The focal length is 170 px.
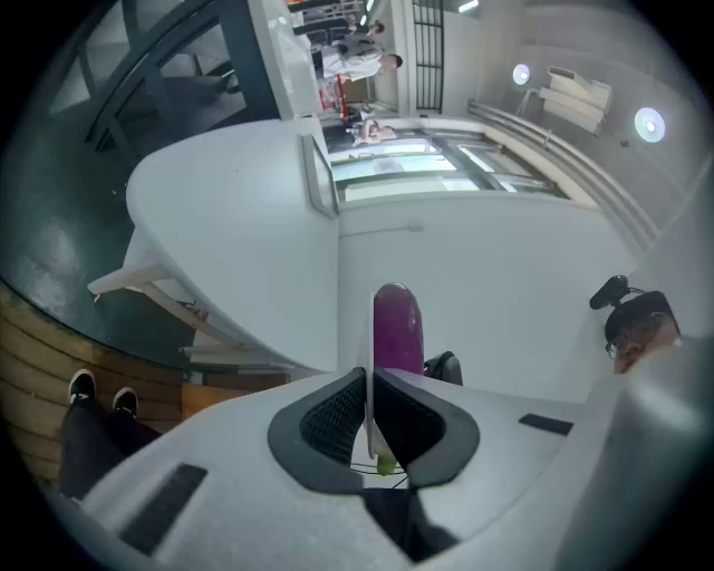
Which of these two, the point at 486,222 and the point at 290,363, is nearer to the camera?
the point at 290,363

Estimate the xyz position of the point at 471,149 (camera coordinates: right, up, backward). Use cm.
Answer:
(228.2, 277.5, -258.6)

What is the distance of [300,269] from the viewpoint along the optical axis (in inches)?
14.87

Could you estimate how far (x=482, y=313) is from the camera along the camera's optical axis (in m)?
0.73

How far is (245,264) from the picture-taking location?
0.20 m

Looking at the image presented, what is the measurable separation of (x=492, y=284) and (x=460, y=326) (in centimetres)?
33.0

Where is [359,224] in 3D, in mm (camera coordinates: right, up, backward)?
(-10, 401, -1116)

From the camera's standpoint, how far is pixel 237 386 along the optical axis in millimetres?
612

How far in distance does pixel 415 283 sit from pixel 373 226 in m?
0.49

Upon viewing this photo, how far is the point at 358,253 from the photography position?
99.0 cm

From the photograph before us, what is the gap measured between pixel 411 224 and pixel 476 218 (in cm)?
52.9

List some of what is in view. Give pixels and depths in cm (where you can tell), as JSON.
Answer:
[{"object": "white counter", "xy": [245, 222], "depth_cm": 19.8}, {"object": "white plate", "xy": [369, 329]}, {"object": "eggplant", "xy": [398, 329], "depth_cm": 12.9}]

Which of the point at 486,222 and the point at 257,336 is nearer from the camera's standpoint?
the point at 257,336

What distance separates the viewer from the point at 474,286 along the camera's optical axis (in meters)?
0.81

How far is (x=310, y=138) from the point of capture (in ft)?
1.46

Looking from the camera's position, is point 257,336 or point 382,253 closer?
point 257,336

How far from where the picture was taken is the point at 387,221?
110.6cm

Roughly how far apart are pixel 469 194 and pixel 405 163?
4.766 feet
